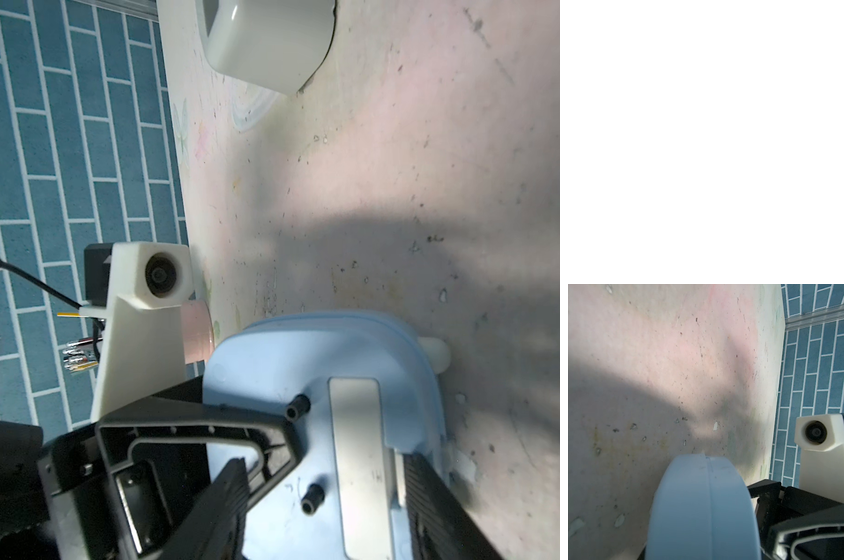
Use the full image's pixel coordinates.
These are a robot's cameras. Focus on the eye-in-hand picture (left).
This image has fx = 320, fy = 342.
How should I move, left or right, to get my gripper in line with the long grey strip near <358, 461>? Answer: Pretty sure it's right.
